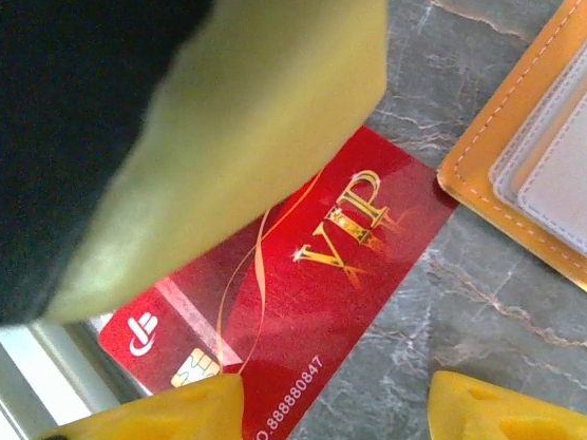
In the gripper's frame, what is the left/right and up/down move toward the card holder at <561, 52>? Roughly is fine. right 5 cm; up 7 cm
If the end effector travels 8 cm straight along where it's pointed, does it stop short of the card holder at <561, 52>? no
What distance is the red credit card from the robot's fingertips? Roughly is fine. 3 cm
